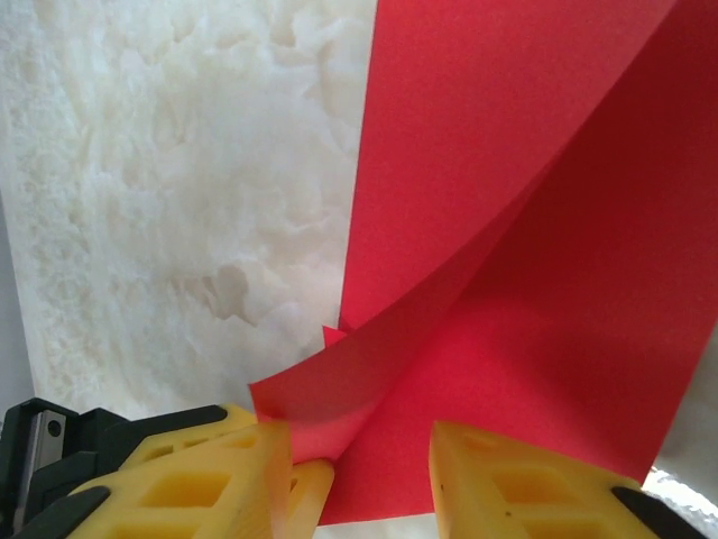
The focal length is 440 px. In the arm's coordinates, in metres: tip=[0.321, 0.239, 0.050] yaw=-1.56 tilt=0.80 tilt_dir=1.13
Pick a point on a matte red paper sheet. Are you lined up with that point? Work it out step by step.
Matte red paper sheet: at (567, 348)
Where the gripper would land if lowered straight down: (443, 396)
Offset right in the picture ≈ 0.029 m
Offset up in the picture ≈ 0.019 m
Picture right, in the arm's axes = (cos(yaw), sin(yaw)) = (cos(-1.56), sin(-1.56)) = (0.011, -1.000)
Picture up, in the arm's axes = (-sin(yaw), cos(yaw)) = (1.000, 0.011)
Move = offset right * picture right + offset up * picture up = 0.029 * (0.011, -1.000) + 0.019 * (1.000, 0.011) = (0.019, -0.029) m
Target = tip + move = (0.321, 0.239) + (0.019, -0.029) = (0.340, 0.210) m
Distance to move = sqrt(0.019^2 + (-0.029)^2) = 0.035 m
Lined up (within 0.02 m)? 0.035 >= 0.02, so no
